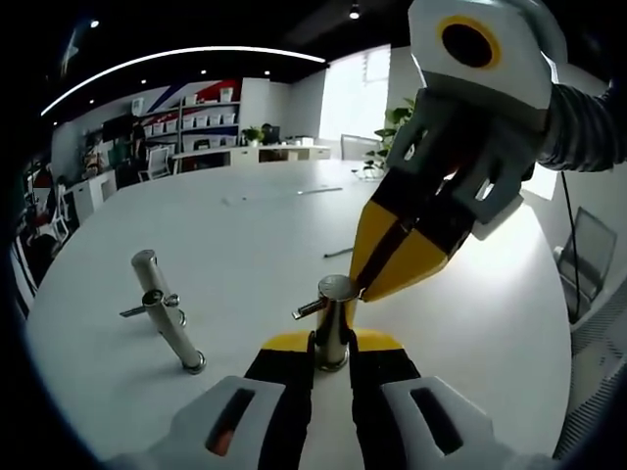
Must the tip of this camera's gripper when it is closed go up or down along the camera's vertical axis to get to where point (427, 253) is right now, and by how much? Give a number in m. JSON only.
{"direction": "up", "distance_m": 0.052}

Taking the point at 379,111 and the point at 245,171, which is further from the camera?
the point at 379,111

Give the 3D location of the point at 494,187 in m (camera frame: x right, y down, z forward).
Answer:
(0.077, -0.024, 0.071)

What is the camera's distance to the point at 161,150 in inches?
100.54

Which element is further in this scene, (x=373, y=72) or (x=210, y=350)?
(x=373, y=72)

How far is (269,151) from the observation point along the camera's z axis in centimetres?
333.8

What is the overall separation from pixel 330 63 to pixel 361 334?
4978mm

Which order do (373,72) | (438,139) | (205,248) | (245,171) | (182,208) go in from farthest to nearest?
(373,72) → (245,171) → (182,208) → (205,248) → (438,139)

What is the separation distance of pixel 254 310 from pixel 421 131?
17.3cm

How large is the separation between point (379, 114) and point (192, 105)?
4.118 metres

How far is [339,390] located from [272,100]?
5883 mm

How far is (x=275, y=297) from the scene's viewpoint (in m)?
0.173

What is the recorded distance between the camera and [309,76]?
389.6 centimetres

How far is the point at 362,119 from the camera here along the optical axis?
307.2 centimetres

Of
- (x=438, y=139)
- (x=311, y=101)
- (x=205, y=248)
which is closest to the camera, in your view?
(x=438, y=139)

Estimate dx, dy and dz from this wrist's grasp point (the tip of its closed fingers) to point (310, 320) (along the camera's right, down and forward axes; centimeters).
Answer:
(-1.7, 0.5, 3.7)

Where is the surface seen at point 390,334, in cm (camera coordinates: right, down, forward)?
(4.9, 7.4, 14.3)

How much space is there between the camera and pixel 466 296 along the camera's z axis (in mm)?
184

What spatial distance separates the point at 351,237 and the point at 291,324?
0.167 meters

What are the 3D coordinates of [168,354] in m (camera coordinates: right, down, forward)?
(-0.113, 0.083, 0.098)

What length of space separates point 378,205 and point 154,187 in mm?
768

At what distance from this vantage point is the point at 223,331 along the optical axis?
13.1cm

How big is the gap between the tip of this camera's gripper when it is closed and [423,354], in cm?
7.4

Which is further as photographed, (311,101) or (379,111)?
(311,101)

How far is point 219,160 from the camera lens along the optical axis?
11.790 ft

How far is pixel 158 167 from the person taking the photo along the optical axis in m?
2.631

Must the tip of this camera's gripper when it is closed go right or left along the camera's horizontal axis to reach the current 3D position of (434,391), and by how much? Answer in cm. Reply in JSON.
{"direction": "right", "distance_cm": 3.2}
